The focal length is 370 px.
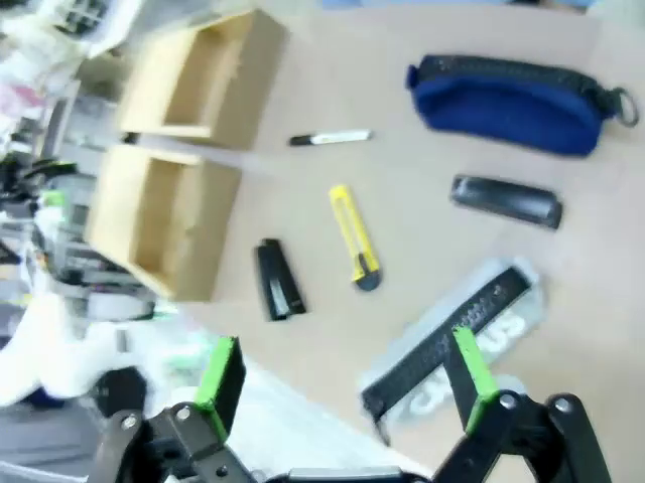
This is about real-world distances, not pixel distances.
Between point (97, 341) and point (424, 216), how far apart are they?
71.2 cm

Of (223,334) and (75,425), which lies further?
(75,425)

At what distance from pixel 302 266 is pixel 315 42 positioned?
0.36m

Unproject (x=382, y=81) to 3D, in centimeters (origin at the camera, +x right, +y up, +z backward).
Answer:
(8.2, 22.8, -46.1)

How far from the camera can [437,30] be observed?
416 millimetres

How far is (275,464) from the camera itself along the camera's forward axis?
2.256 feet

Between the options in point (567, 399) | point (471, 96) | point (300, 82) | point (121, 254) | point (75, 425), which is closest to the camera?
point (567, 399)

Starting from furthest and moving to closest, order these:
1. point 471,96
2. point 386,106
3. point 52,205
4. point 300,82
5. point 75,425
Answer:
point 75,425, point 52,205, point 300,82, point 386,106, point 471,96

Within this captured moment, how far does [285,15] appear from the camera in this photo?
0.59 metres

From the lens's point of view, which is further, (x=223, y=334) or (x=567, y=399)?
(x=223, y=334)

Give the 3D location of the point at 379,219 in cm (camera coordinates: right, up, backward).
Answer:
(7.0, 3.5, -44.9)

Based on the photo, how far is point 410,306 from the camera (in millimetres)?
414

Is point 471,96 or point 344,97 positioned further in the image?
point 344,97

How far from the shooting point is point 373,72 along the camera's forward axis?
0.47 metres

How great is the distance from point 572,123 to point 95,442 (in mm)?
4215

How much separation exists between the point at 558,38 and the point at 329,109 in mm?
335

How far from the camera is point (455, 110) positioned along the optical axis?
14.32 inches

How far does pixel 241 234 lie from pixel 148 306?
198.0cm

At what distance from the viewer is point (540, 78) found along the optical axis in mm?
261

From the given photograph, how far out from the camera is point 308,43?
0.55 meters

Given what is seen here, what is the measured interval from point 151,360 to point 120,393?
163.4 centimetres

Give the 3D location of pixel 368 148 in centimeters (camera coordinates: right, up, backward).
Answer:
(6.0, 13.0, -46.6)

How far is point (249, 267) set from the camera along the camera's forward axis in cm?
57.6
